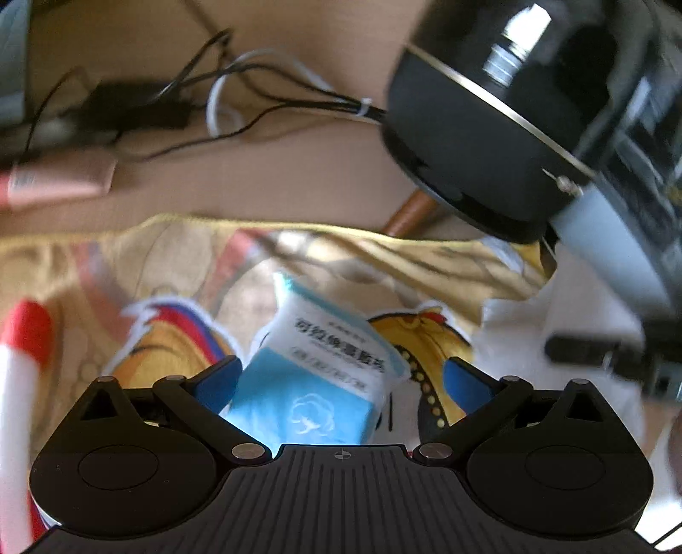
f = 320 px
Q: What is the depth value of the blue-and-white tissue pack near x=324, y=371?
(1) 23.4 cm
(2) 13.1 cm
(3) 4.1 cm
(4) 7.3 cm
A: 2
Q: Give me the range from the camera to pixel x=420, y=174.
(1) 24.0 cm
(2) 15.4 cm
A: 1
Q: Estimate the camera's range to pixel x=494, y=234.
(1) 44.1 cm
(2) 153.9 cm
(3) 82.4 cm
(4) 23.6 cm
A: 4
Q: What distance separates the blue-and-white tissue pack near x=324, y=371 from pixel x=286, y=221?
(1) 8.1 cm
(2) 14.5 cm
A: 2
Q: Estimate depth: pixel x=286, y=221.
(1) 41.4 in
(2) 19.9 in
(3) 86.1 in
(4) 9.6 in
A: 4
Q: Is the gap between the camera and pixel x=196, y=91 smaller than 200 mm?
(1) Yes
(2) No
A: 2
